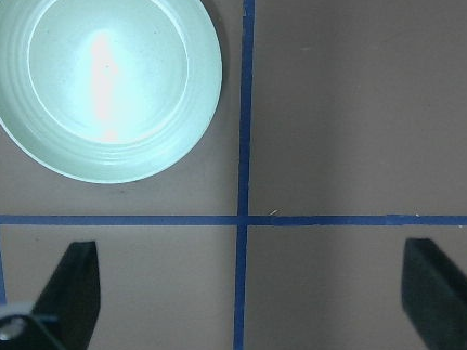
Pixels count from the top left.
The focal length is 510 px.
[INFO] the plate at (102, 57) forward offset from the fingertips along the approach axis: 28.6 cm
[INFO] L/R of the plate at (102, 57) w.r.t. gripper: left
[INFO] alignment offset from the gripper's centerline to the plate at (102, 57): 11.3 cm left, 4.0 cm up
